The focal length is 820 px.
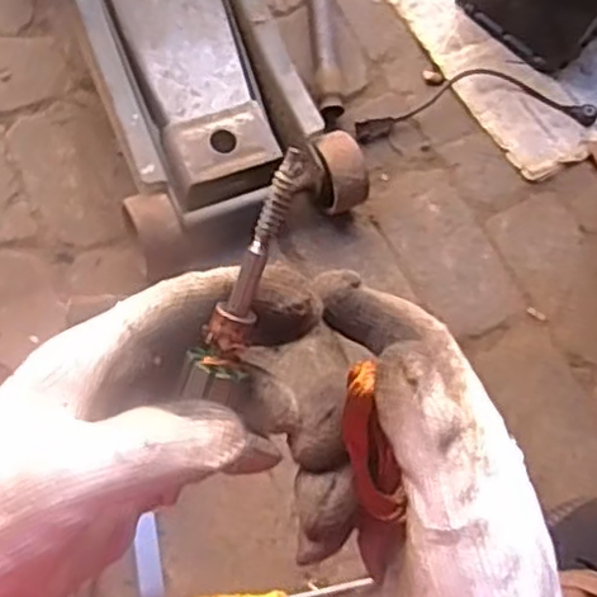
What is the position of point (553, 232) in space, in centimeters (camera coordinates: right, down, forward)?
(29.7, -8.0, 97.9)

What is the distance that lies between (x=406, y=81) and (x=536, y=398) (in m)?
0.409

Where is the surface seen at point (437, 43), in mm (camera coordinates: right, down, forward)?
(181, -331, 1046)

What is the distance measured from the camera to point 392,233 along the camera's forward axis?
0.956m

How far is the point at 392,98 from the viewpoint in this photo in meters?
1.009

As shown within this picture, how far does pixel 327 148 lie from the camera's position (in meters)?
0.870

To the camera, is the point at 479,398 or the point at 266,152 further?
the point at 266,152

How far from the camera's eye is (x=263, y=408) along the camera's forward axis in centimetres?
29.8

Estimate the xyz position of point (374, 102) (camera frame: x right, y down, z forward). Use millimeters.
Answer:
(94, -244, 1002)

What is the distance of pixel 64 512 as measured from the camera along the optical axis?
247 mm

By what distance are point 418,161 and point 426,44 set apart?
0.174m

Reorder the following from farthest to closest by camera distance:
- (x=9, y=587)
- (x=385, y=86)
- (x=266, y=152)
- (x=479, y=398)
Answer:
(x=385, y=86) > (x=266, y=152) > (x=479, y=398) > (x=9, y=587)

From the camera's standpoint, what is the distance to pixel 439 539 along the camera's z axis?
0.271 m

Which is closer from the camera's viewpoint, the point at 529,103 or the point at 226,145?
the point at 226,145

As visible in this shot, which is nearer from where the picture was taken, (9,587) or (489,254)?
(9,587)

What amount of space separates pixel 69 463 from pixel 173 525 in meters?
0.562

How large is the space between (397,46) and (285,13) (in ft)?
0.493

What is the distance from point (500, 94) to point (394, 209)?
220 millimetres

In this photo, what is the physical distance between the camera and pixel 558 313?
0.949 meters

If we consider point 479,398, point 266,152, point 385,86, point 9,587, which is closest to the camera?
point 9,587

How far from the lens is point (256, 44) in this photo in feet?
2.968

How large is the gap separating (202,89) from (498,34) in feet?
1.386

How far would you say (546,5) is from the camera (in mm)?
965
